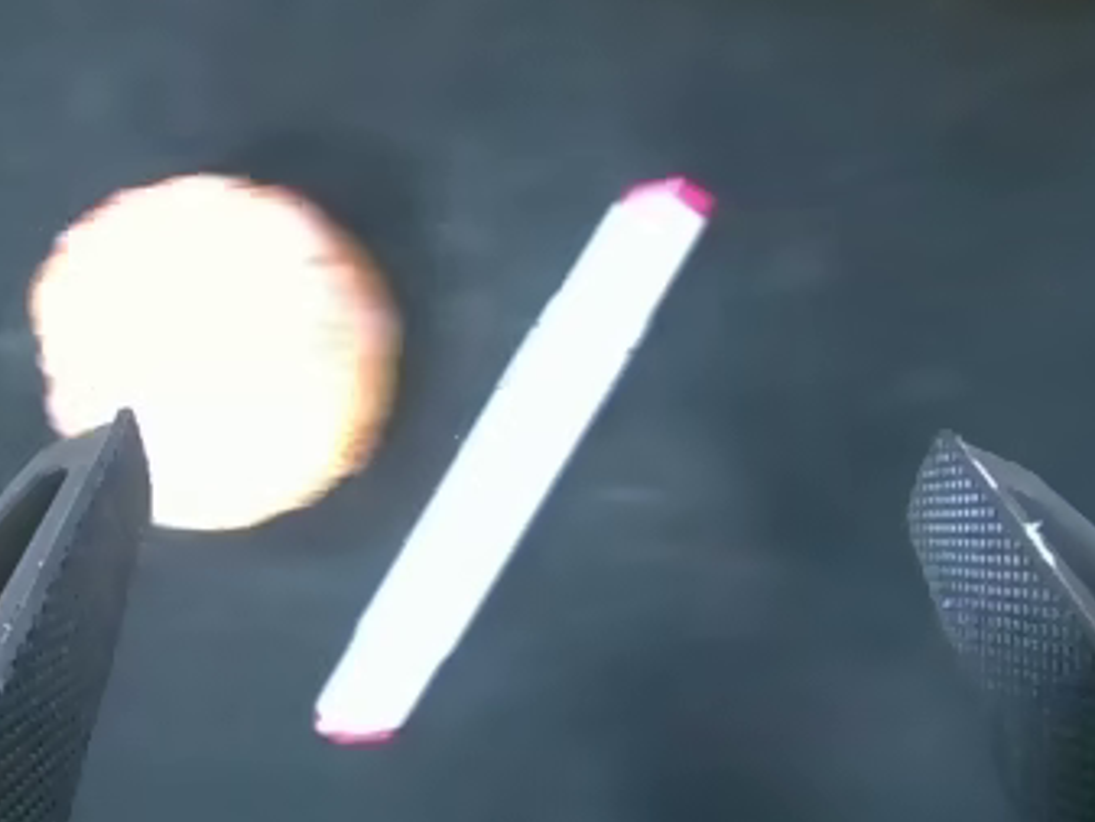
**Horizontally in the camera view, the space between the marker at [508, 456] and the puff at [216, 342] lies on which side of the puff at [216, 342], left or right?**
Right

**Which thirds line would the puff at [216, 342] have to cross the centre of the frame to reach: right or left?**
Right

